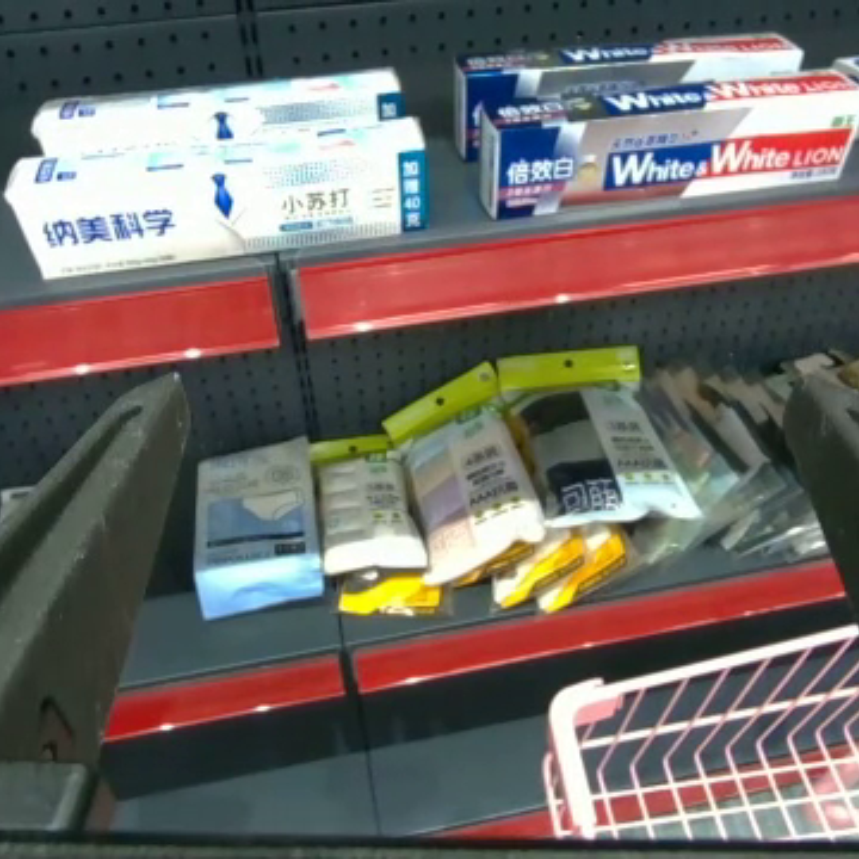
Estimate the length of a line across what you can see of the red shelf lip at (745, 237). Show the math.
True span ~ 3.9 cm
Endpoints: (742, 210), (751, 276)
Span in the image = sqrt((751 - 742)**2 + (276 - 210)**2) = 67 px
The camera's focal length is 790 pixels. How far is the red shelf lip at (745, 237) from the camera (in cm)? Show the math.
Depth = focal length * true span / span in the image = 790 * 3.9 / 67 = 46.0 cm
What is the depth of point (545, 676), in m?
1.024
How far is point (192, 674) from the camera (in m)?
0.712
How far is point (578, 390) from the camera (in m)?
0.815
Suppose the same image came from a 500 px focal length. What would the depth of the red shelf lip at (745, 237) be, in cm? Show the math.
Depth = focal length * true span / span in the image = 500 * 3.9 / 67 = 29.1 cm
